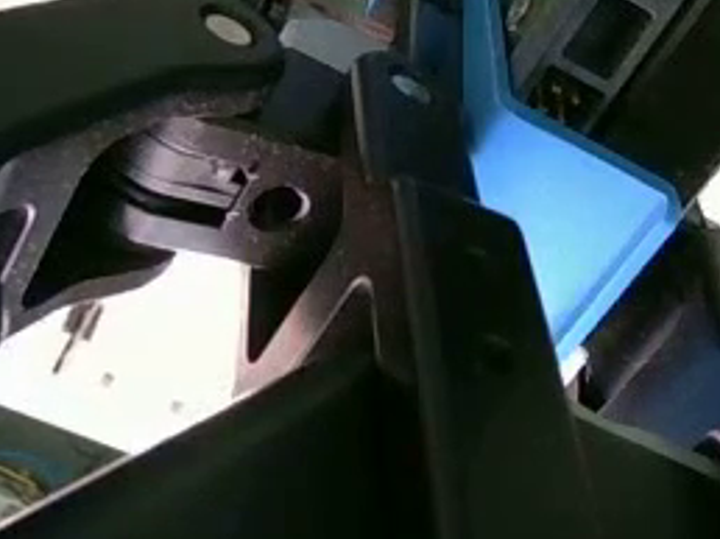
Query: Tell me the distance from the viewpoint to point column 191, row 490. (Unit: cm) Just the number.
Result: 7.3
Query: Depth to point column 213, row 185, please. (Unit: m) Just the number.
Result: 0.116
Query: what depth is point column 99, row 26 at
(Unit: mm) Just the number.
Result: 101
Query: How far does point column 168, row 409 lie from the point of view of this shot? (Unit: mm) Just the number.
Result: 638
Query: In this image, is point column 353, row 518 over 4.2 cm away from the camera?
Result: yes
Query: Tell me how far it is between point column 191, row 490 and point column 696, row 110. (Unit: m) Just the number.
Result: 0.082
